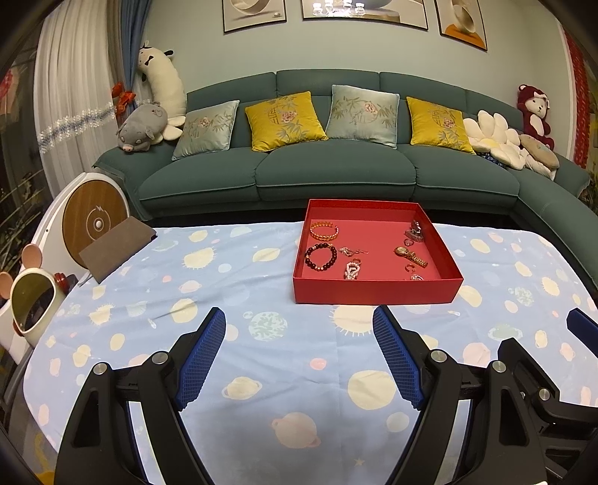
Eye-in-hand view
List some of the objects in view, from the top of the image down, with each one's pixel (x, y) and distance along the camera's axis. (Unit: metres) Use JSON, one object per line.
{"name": "light green pillow", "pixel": [356, 113], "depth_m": 1.117}
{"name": "yellow pillow", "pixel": [280, 121], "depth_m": 1.150}
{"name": "yellow pillow", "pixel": [432, 124], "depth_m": 1.049}
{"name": "gray plush toy", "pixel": [144, 128], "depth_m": 0.946}
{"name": "light green pillow", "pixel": [209, 129], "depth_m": 1.185}
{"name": "green sofa", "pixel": [237, 178], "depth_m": 0.967}
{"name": "red box", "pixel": [377, 228], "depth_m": 0.463}
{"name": "gold wristwatch", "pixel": [400, 251], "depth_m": 0.387}
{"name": "brown tablet case", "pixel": [104, 256], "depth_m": 0.418}

